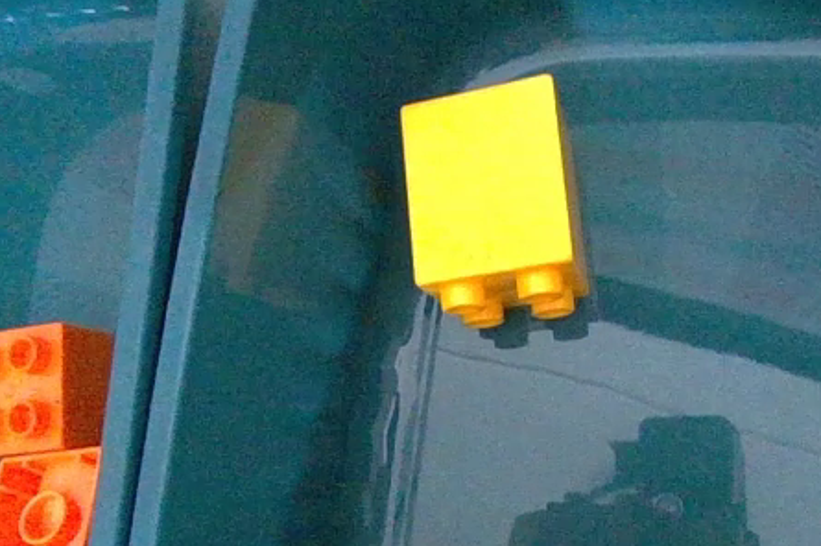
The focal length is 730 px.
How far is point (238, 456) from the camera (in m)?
0.132
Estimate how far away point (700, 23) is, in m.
0.158
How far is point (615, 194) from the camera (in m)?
0.168
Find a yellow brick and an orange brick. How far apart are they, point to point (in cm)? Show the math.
Yellow brick: at (489, 174), depth ≈ 14.1 cm
Orange brick: at (10, 391), depth ≈ 18.1 cm
Gap in the image plane ≈ 12.7 cm
Depth gap = 18.1 - 14.1 = 4.0 cm
Total distance = √(gap in the image plane² + depth gap²) = √(12.7² + 4.0²) = 13.3 cm
